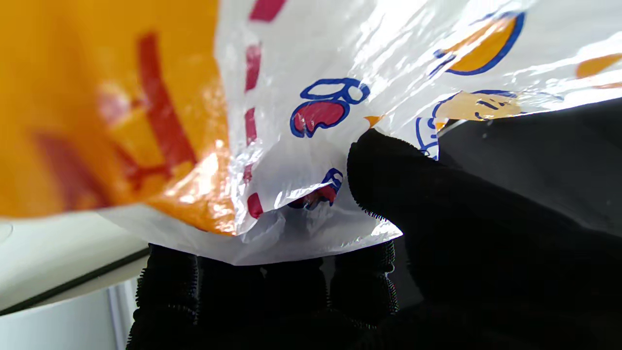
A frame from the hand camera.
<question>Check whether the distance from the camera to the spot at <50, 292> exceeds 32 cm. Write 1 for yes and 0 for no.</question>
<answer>1</answer>
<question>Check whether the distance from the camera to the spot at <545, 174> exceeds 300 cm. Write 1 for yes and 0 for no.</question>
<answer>0</answer>
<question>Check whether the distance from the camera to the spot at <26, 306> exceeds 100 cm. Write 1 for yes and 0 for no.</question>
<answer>0</answer>
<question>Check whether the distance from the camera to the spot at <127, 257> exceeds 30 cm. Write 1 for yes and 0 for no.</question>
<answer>1</answer>
